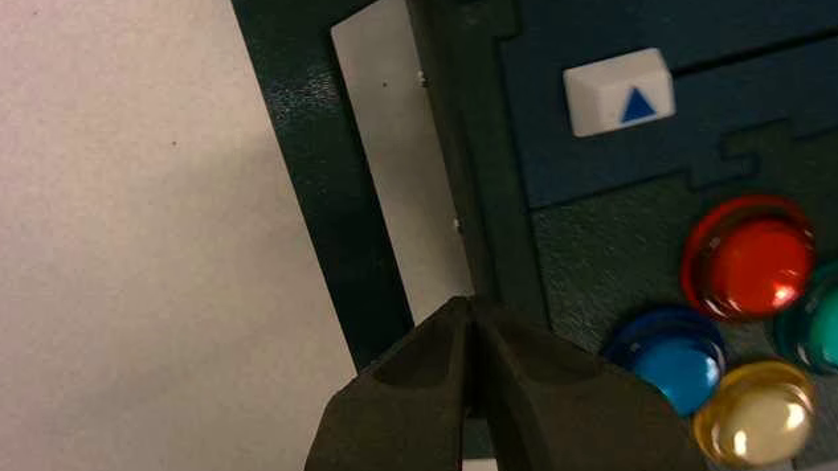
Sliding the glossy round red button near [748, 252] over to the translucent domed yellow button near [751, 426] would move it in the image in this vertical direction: down.
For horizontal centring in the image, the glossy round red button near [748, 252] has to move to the left.
